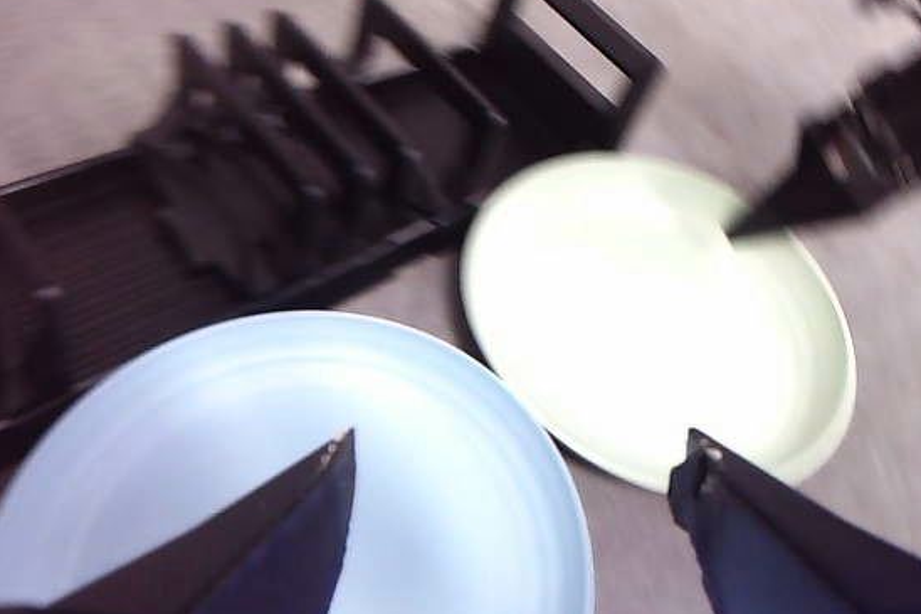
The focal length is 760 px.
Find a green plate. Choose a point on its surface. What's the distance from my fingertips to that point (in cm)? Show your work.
Where the fingertips would meet: at (520, 456), depth ≈ 13.3 cm
Green plate: at (642, 320), depth ≈ 39.7 cm
Forward = object depth - fingertip depth = 39.7 - 13.3 = 26.4 cm
Right of the fingertips ≈ 6.4 cm
Down from the fingertips ≈ -1.7 cm
Straight-line distance = sqrt(forward^2 + right^2 + down^2) = sqrt(26.4^2 + 6.4^2 + (-1.7)^2) = 27.2 cm
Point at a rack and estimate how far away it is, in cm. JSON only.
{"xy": [308, 150], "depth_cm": 31.5}
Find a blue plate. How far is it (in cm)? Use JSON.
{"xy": [224, 436], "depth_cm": 30.6}
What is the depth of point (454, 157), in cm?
38.5
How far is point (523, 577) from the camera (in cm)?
30.0
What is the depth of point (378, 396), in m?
0.327
